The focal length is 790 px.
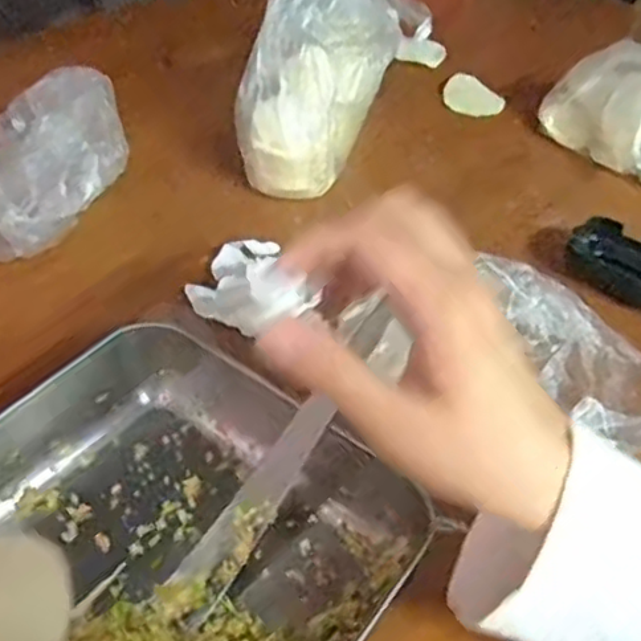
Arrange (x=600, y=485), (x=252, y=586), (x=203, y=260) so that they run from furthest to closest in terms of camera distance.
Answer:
1. (x=203, y=260)
2. (x=252, y=586)
3. (x=600, y=485)

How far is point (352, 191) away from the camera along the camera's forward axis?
59.2cm

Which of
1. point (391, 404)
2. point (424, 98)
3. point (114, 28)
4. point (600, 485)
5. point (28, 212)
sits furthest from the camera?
point (114, 28)

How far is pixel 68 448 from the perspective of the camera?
409 mm

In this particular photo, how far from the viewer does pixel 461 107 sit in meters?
0.693

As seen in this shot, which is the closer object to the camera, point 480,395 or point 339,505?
point 480,395

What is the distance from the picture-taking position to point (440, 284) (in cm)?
28.3

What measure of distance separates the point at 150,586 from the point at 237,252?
23.2cm

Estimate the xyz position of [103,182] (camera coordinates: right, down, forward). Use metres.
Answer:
(-0.143, -0.091, 0.518)

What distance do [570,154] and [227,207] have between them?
289 millimetres

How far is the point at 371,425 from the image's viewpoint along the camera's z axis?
283mm

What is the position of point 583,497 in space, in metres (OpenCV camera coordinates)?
(0.106, 0.071, 0.318)

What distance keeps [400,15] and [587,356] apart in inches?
13.08

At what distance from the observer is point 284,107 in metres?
0.550

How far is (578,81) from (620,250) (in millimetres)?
196

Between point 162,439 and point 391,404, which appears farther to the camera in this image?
point 162,439

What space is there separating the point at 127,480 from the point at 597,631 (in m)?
0.231

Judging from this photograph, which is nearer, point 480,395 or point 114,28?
point 480,395

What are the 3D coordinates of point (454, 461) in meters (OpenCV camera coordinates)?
(0.048, 0.051, 0.284)

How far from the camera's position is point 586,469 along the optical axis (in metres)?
0.320

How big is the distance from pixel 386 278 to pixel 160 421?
19.3cm

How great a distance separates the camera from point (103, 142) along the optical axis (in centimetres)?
52.7

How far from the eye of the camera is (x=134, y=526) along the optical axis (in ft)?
1.264
